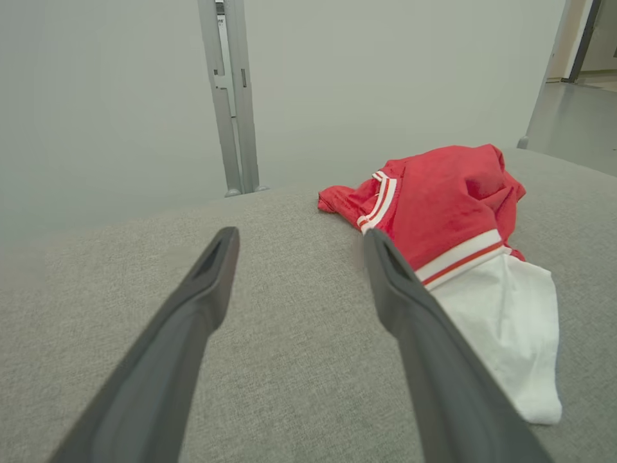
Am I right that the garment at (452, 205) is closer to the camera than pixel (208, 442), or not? No
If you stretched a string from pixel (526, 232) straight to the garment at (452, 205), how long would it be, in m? Roughly 0.17 m
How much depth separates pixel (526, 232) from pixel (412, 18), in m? Roughly 0.37 m
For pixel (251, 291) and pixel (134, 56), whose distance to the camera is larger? Pixel (134, 56)
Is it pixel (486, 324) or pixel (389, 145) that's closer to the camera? Pixel (486, 324)
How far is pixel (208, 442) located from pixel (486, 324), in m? Roughly 0.18 m
